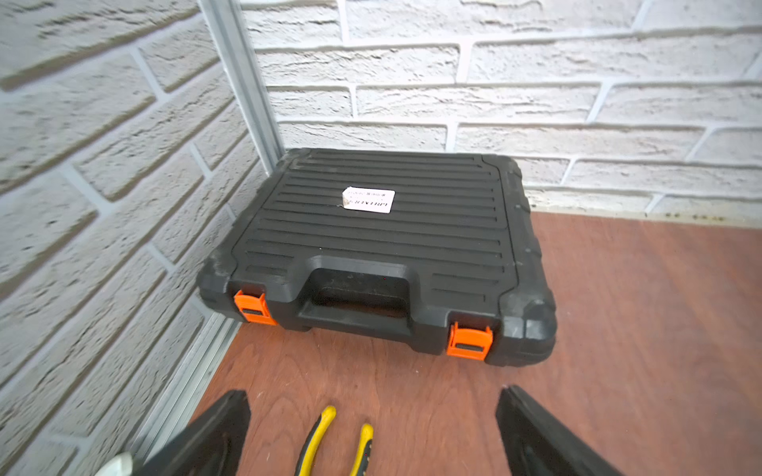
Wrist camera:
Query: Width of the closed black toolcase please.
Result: roughly 13.7 inches
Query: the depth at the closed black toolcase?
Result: Somewhere near 11.4 inches.
